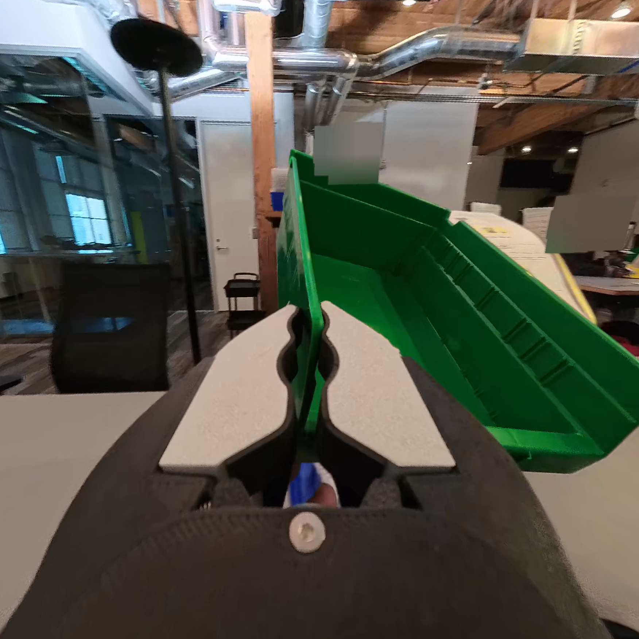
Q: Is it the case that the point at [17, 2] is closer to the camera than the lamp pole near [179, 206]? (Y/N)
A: N
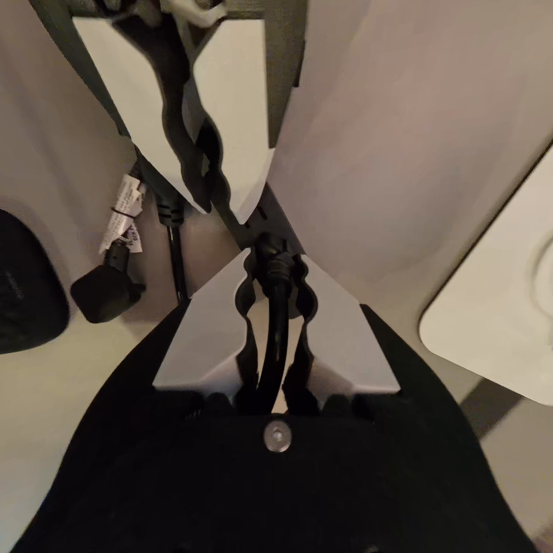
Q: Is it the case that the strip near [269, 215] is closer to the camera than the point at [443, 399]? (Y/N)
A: N
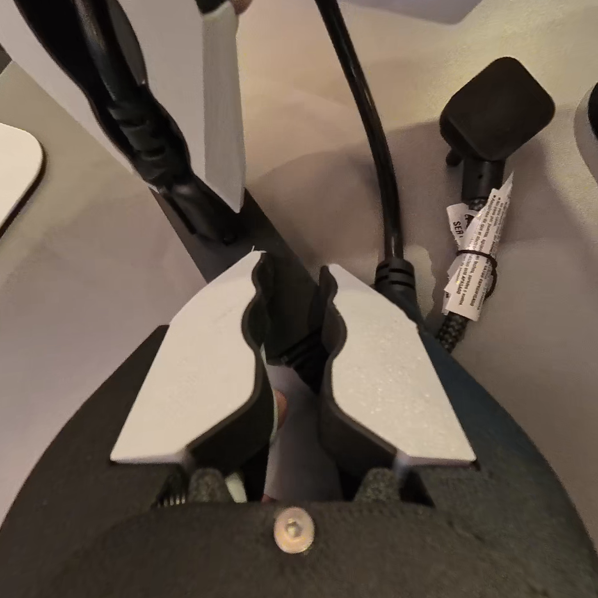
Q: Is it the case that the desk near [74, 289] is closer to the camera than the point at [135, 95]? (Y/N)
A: N
